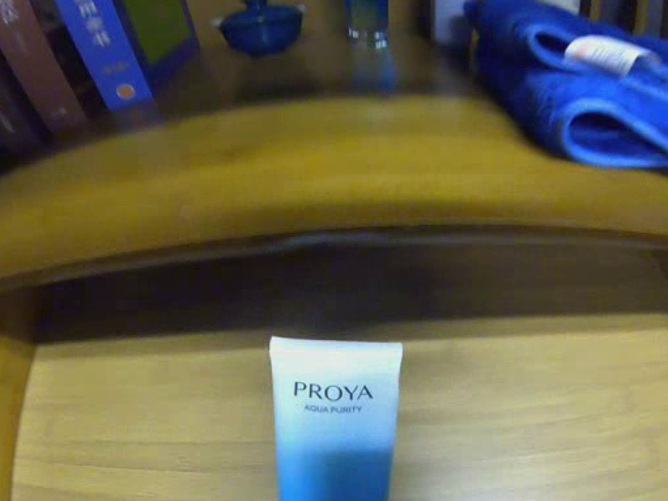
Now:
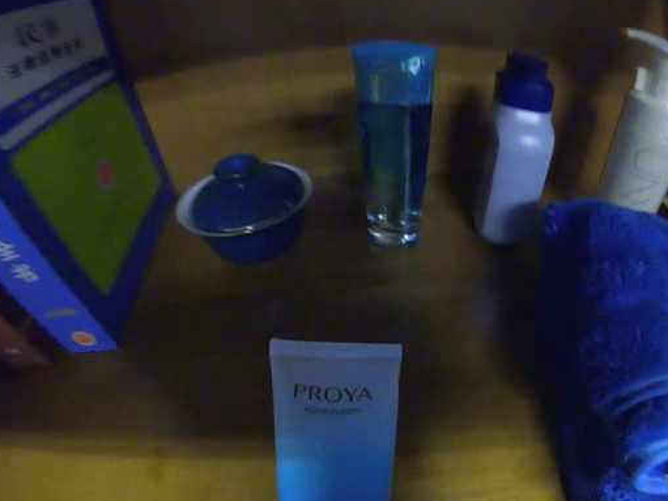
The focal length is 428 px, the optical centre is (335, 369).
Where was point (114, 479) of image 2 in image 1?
[134, 153]
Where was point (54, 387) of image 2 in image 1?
[91, 133]
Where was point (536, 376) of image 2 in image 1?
[478, 91]
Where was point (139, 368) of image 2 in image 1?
[168, 106]
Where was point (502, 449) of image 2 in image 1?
[454, 112]
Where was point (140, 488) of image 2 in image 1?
[156, 151]
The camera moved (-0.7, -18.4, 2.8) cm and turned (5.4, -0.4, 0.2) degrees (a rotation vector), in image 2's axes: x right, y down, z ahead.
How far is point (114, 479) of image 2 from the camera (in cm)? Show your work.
In image 1: (134, 153)
Lens distortion: too large to triangulate
Depth by eye ≈ 18.2 cm
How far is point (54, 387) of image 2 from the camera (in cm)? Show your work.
In image 1: (91, 133)
Lens distortion: too large to triangulate
Depth by eye ≈ 21.4 cm
